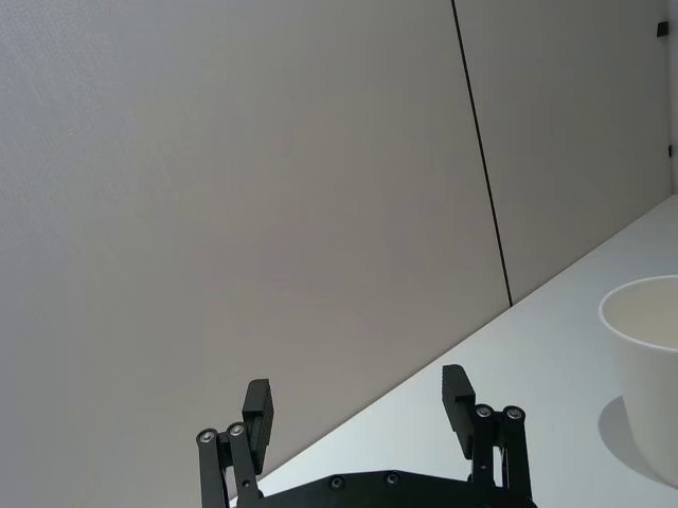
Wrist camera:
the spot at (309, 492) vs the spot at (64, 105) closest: the spot at (309, 492)
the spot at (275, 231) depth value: 14 in
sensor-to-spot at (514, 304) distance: 20 in
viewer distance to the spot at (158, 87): 12 in
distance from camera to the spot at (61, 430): 11 in
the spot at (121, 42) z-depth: 11 in
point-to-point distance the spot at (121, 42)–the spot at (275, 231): 7 in
